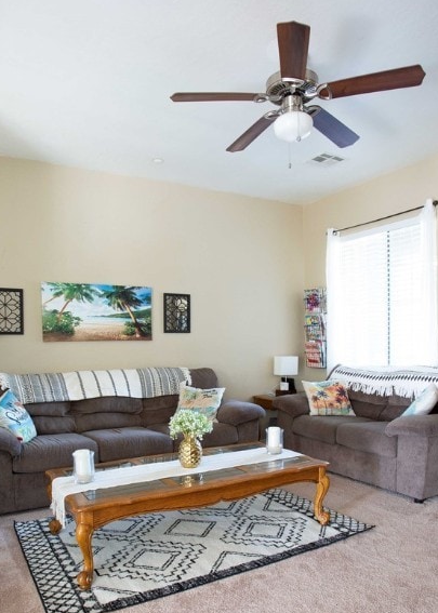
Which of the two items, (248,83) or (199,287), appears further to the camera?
(199,287)

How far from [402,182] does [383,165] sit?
0.87ft

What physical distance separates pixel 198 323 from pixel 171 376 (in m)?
0.81

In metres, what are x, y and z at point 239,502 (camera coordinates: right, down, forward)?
(0.15, 1.48, 3.57)

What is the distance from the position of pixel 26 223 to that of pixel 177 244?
1.51 m

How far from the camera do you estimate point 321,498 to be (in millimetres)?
3048

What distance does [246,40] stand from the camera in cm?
285

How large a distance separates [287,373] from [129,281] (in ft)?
6.71

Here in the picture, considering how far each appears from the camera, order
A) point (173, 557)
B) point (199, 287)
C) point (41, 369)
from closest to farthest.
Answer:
point (173, 557), point (41, 369), point (199, 287)

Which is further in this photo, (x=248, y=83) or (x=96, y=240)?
(x=96, y=240)

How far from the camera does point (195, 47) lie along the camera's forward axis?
2.91m

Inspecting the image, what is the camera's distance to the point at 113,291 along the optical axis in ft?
16.3

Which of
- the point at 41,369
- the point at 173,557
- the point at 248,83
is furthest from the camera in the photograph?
the point at 41,369

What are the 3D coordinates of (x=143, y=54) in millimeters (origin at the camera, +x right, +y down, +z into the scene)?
(-434, -1446, 2992)

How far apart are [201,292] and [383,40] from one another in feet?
10.3

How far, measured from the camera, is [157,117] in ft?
12.4

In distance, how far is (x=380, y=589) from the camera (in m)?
2.26

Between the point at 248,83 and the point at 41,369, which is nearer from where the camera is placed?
the point at 248,83

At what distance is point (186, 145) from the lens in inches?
170

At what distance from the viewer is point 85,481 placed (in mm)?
2684

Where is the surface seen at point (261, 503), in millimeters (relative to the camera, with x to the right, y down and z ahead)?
(315, 1471, 3532)

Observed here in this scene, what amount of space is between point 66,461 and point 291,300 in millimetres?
3450

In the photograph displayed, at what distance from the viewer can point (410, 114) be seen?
374 centimetres
